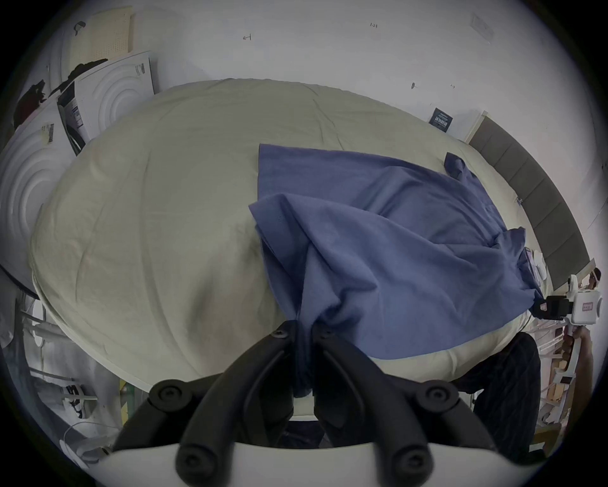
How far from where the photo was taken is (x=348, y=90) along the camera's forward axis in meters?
0.767

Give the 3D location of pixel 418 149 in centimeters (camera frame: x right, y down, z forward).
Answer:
(30.7, -25.5, 37.8)

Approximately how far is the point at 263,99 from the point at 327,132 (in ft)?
0.877

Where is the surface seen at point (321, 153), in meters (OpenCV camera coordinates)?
(0.027, -0.140, 0.256)

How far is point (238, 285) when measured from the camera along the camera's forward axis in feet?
0.516

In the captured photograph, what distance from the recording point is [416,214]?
22.8 cm

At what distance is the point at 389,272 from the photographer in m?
0.173

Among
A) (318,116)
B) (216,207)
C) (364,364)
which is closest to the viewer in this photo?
(364,364)

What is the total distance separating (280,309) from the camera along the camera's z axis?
0.153 meters

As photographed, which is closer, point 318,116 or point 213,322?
point 213,322

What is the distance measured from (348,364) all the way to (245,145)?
0.997 feet

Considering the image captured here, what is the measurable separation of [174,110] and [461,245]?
748 millimetres

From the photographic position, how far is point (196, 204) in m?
0.184

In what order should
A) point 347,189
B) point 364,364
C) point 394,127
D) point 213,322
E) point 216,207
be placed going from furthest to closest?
1. point 394,127
2. point 347,189
3. point 216,207
4. point 213,322
5. point 364,364

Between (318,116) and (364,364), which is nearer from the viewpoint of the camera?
(364,364)

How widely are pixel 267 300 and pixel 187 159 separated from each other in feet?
0.802

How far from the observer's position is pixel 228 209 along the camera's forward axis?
18.8 centimetres

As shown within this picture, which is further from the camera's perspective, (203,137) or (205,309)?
(203,137)

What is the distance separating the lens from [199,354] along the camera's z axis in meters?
0.123

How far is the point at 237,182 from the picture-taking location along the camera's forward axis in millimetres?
210

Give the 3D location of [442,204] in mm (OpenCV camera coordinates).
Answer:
(242, -70, 252)

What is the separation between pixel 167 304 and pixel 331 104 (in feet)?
2.009
